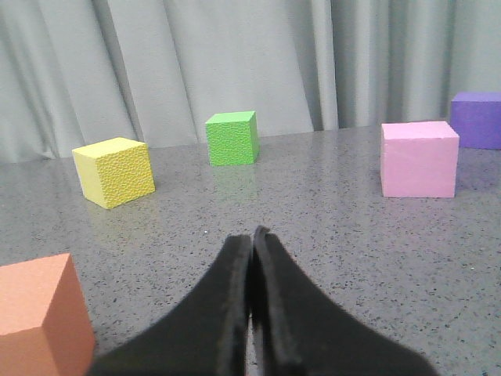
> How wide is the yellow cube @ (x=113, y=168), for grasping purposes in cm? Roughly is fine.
roughly 8 centimetres
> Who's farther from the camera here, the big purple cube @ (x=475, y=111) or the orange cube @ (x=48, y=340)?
the big purple cube
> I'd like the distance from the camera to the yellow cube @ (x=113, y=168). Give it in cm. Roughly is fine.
roughly 42 centimetres
